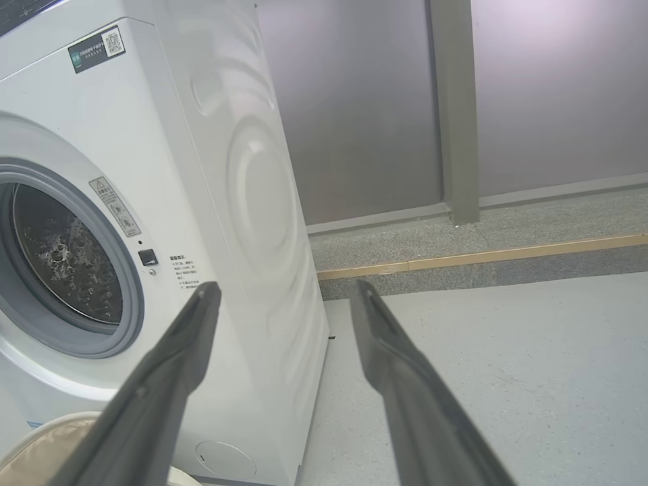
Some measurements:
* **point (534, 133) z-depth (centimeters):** 116.8
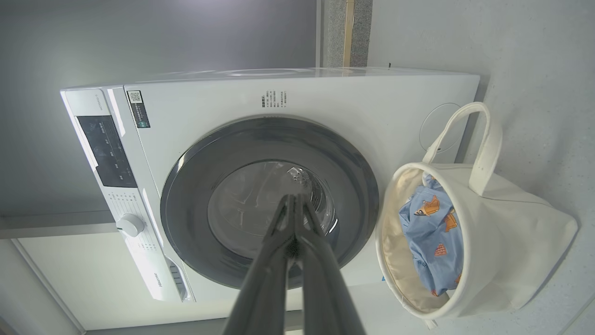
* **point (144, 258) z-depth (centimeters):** 54.5
